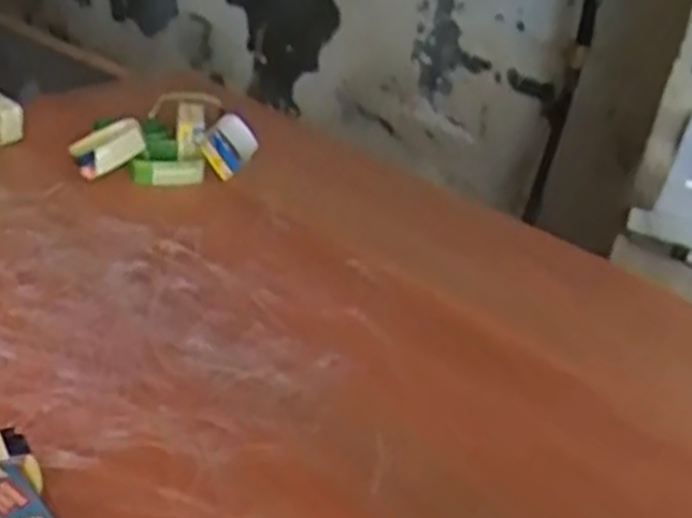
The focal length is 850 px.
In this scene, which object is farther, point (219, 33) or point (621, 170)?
point (219, 33)

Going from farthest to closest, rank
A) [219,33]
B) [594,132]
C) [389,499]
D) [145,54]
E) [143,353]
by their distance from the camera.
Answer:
[145,54], [219,33], [594,132], [143,353], [389,499]

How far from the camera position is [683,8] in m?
0.857

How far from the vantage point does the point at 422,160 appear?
144.5 centimetres

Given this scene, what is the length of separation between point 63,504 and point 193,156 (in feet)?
1.431

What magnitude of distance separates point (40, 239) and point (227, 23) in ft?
4.028

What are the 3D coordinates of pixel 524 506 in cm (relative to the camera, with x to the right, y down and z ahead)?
(9.7, 13.5, 46.9)

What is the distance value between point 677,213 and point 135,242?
59.8 centimetres

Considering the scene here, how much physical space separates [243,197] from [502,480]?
389mm

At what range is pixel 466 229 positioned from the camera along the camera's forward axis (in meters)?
0.748

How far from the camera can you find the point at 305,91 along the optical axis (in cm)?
162.4

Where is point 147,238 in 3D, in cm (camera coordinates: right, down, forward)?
(-15.3, -1.6, 65.7)

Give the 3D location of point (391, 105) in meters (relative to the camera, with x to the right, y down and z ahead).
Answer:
(0.079, -0.264, 1.473)

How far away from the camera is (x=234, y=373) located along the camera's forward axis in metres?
0.524

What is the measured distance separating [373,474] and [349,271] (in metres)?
0.228

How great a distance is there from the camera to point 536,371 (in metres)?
0.586

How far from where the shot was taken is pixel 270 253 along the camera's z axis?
0.675 metres

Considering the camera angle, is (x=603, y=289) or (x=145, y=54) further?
(x=145, y=54)

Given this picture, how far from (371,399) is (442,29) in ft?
3.073

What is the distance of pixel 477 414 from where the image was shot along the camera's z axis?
532mm

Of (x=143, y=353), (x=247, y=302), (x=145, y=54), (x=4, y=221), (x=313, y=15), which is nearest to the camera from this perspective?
(x=143, y=353)

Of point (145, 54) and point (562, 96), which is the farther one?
point (145, 54)

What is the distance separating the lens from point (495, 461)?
49.0 centimetres
